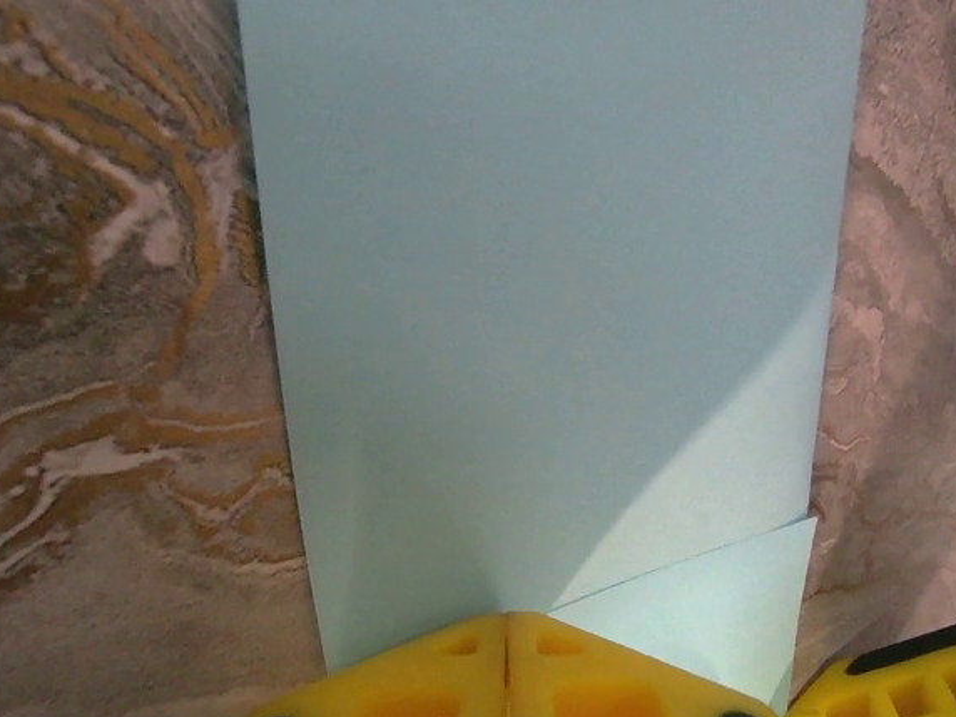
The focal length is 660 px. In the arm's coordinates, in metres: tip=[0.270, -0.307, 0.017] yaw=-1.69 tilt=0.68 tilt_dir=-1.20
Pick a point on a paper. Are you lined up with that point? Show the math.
Paper: pixel (554, 216)
Going straight down, the gripper lands at: (494, 643)
Offset right in the picture ≈ 0.008 m
Offset up in the picture ≈ 0.059 m
Picture right, in the arm's axes = (cos(yaw), sin(yaw)) = (cos(-1.69), sin(-1.69)) = (-0.119, -0.993)
Picture up, in the arm's axes = (-sin(yaw), cos(yaw)) = (0.993, -0.119)
Move = offset right * picture right + offset up * picture up = 0.008 * (-0.119, -0.993) + 0.059 * (0.993, -0.119) = (0.058, -0.015) m
Goal = tip + move = (0.270, -0.307) + (0.058, -0.015) = (0.328, -0.322) m
Distance to move = sqrt(0.058^2 + (-0.015)^2) = 0.060 m
Lined up (within 0.02 m)? 0.060 >= 0.02, so no
